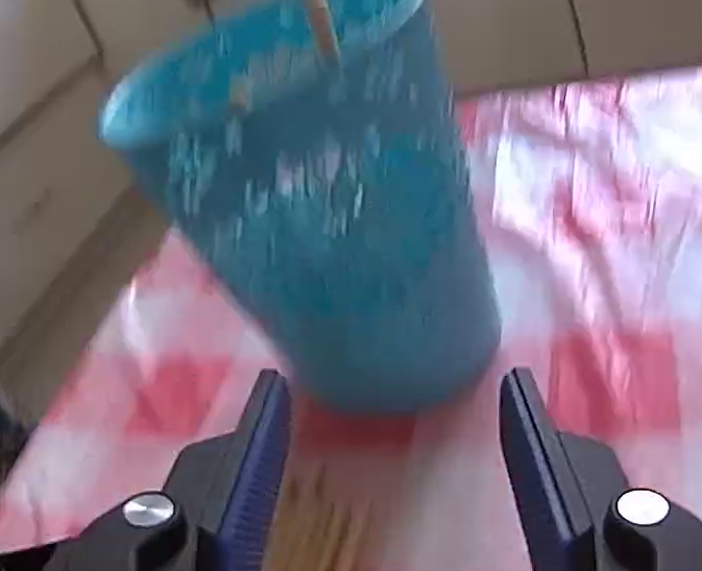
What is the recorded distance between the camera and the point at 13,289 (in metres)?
1.23

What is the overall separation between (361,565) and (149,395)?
0.17 meters

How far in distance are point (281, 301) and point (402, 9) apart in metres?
0.10

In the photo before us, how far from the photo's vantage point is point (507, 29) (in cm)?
110.5

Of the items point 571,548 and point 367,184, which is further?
point 367,184

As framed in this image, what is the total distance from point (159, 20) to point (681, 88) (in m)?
1.24

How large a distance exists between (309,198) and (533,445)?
0.11m

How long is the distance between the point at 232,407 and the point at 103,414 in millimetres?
88

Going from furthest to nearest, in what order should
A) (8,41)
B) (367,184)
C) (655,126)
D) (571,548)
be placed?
(8,41) > (655,126) > (367,184) > (571,548)

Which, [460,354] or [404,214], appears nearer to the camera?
[404,214]

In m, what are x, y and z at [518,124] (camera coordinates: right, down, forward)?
(0.110, -0.105, 0.404)

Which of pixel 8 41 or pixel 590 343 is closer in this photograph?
pixel 590 343

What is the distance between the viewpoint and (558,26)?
1066 millimetres

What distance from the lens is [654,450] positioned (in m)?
0.21

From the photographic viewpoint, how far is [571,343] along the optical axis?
26.3 centimetres

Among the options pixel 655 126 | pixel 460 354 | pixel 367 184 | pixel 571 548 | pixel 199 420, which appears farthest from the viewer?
pixel 655 126

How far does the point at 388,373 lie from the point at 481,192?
0.525ft

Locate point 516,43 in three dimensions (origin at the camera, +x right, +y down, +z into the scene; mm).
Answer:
(311, -455, 1121)

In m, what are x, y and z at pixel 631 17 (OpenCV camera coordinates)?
(0.501, -0.476, 0.999)

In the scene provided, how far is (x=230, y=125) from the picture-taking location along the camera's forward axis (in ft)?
0.55

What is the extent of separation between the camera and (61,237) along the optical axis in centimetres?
136.6

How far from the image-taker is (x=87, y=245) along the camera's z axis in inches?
56.58

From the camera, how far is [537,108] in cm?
41.1
